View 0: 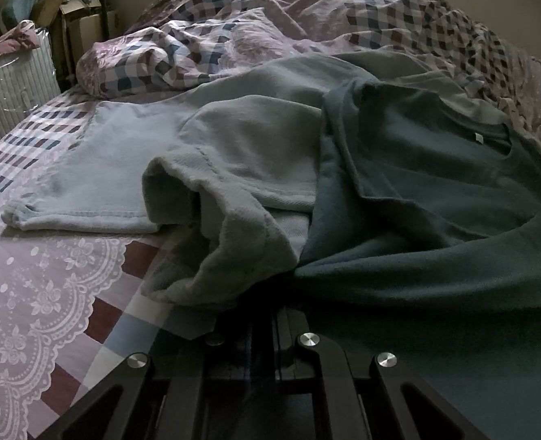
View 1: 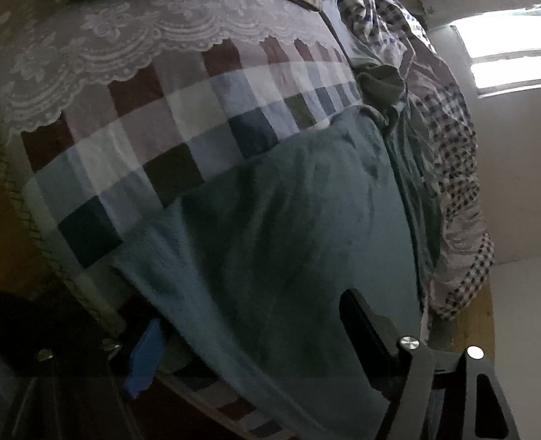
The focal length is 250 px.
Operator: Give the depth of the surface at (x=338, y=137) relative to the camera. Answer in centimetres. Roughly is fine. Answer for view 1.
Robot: 19 centimetres.
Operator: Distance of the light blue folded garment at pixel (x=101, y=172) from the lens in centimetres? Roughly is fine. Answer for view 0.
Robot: 19 centimetres.
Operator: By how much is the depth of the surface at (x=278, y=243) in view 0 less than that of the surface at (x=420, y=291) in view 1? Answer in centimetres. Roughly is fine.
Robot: 41 centimetres.
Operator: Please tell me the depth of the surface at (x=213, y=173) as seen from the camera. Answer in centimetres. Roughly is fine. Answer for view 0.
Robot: 9 centimetres.
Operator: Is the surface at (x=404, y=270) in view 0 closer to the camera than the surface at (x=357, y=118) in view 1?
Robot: Yes.
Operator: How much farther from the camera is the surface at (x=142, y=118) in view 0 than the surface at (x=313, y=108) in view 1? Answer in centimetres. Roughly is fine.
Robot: 10 centimetres.
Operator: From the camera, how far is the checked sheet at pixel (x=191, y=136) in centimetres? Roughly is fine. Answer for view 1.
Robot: 11 centimetres.
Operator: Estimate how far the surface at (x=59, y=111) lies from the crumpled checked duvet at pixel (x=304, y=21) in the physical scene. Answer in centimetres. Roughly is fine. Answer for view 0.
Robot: 53 centimetres.
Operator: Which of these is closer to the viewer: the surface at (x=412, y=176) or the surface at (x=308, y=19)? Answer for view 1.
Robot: The surface at (x=308, y=19).
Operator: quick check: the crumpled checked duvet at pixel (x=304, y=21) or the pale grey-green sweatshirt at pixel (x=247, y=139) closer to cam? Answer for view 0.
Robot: The pale grey-green sweatshirt.
